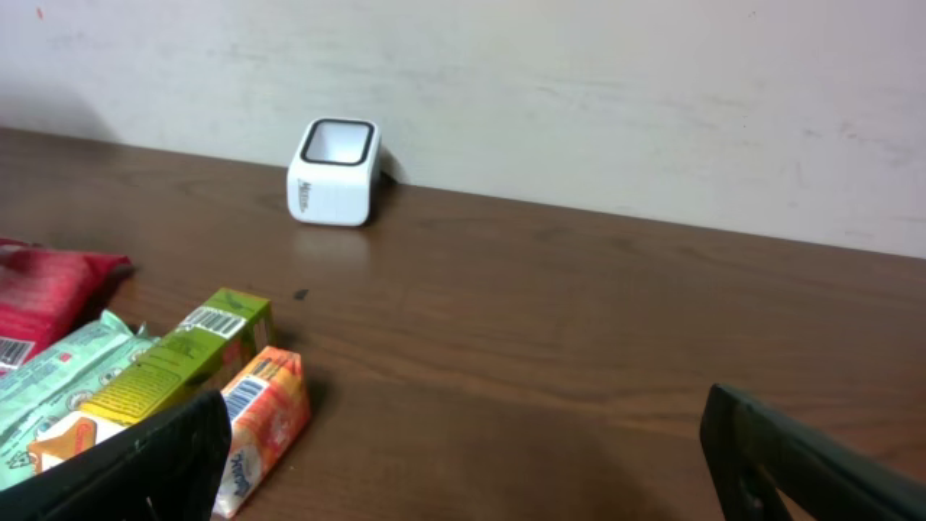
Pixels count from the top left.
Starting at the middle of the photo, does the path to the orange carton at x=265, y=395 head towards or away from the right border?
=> Away from.
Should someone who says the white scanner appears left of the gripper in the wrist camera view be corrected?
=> No.
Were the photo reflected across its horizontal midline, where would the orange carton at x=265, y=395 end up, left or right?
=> Left.
